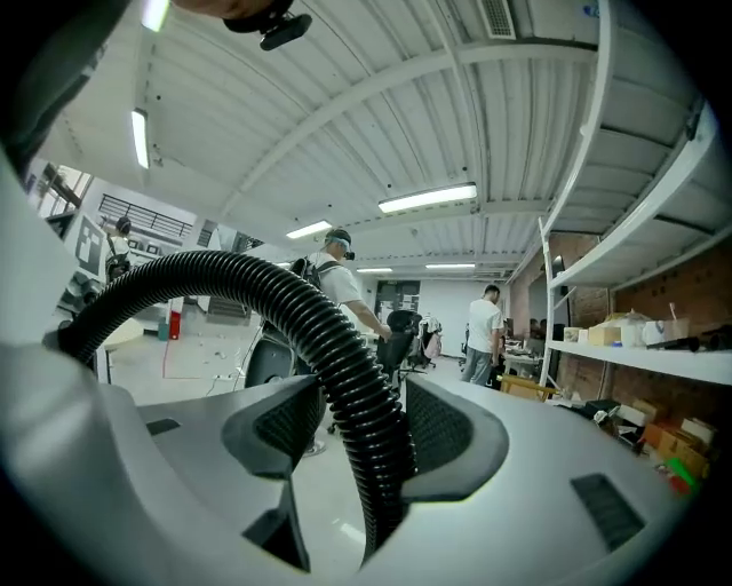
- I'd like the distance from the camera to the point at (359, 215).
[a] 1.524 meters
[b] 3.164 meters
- b
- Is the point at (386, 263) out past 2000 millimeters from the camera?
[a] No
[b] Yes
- b
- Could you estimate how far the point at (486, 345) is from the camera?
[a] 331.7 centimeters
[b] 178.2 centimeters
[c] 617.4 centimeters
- b
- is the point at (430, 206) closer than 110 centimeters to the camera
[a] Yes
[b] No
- b
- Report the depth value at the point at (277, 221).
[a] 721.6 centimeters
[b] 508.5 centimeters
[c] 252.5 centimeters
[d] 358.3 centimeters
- d
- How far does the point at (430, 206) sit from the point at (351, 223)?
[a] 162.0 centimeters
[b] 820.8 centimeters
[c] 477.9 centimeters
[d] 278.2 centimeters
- a
